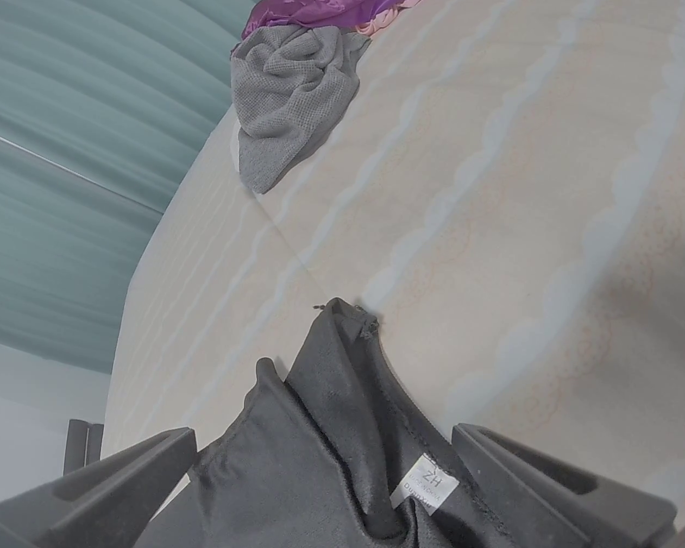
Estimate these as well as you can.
Camera-to-surface at column 379, row 391 range in m?
0.128 m
In terms of distance to the camera, which is greater: the surface at column 291, row 175 or the surface at column 519, row 73?
the surface at column 291, row 175
Where along the depth axis is the surface at column 442, row 462, counting from the camera in m?
0.097 m
Work out how far the surface at column 569, row 272 is from the camera's viewpoint. Report lengths in m.
0.097 m
What's the camera's distance to the surface at column 208, row 422 in m?
0.224 m
Does the surface at column 152, row 137 fall at a range of less than 0.53 m from the camera?
no
